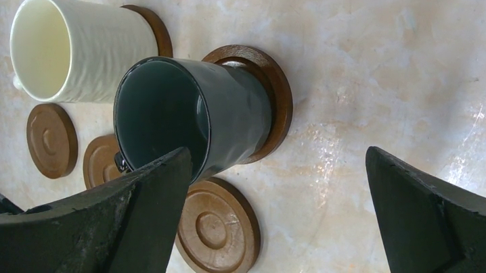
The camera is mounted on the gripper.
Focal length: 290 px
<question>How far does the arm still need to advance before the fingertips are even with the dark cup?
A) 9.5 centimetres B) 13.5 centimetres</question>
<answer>A</answer>
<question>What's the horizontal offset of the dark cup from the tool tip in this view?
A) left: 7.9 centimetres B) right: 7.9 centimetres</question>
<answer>A</answer>
